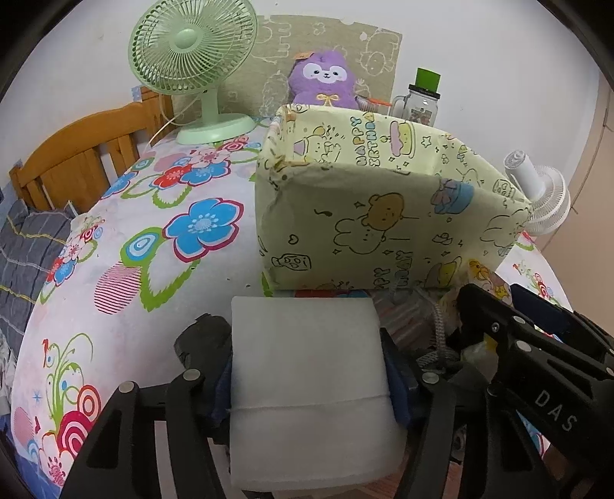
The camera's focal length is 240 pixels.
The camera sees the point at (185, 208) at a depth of 23 centimeters.
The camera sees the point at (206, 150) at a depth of 34 centimeters.
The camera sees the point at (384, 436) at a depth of 7 centimeters.
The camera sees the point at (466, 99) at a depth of 44 centimeters.
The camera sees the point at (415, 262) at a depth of 14 centimeters.
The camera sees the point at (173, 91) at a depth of 26 centimeters.
